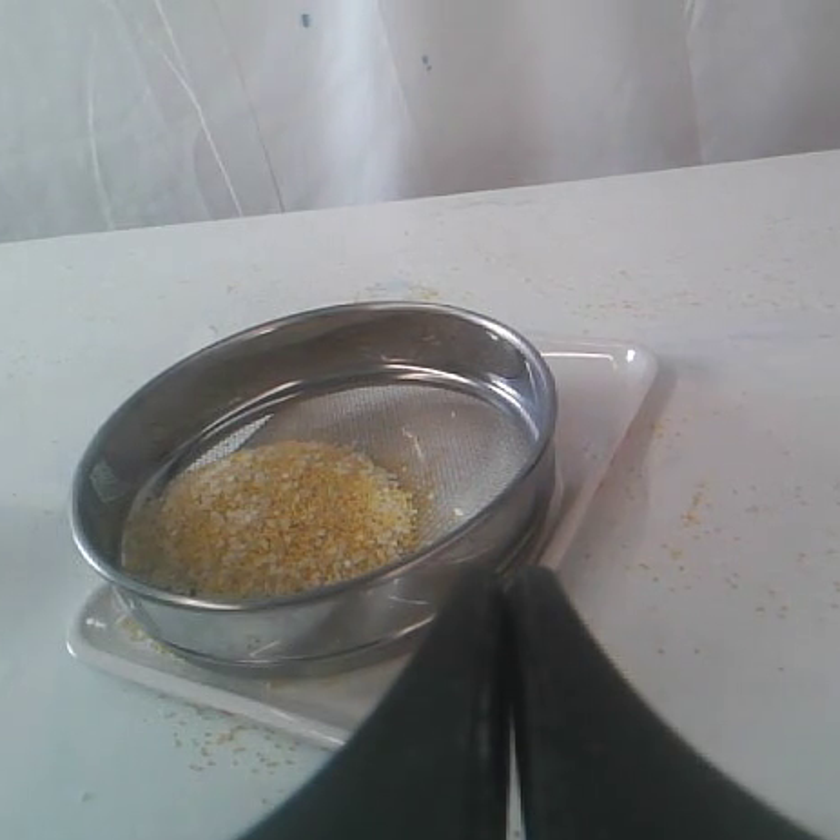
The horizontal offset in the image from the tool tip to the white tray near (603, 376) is 6.2 cm to the right.
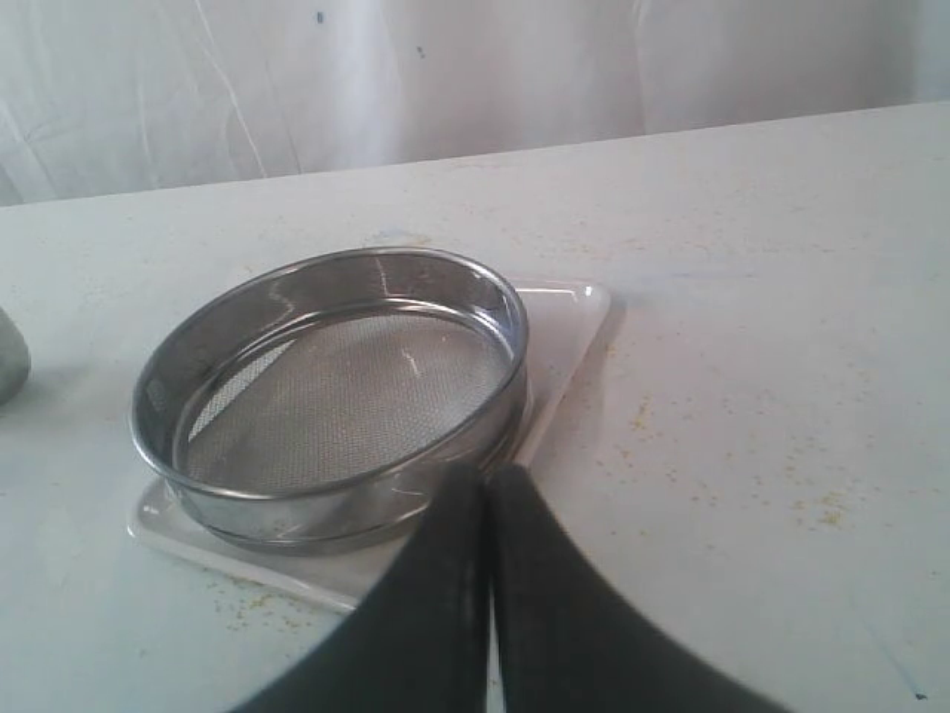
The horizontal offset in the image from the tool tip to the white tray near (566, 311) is 6.1 cm to the right.
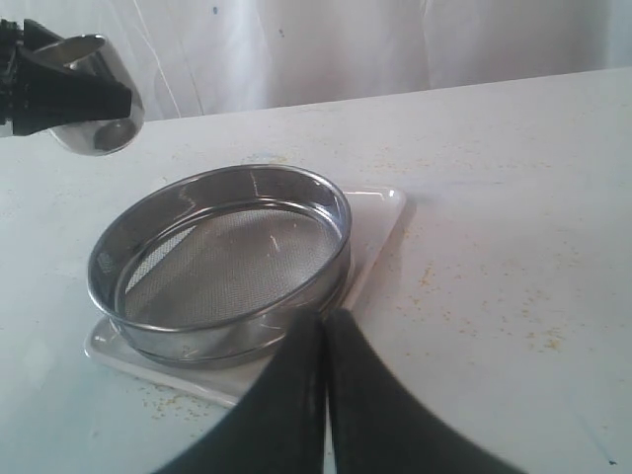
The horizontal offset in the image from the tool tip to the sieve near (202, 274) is 9.6 cm to the left.
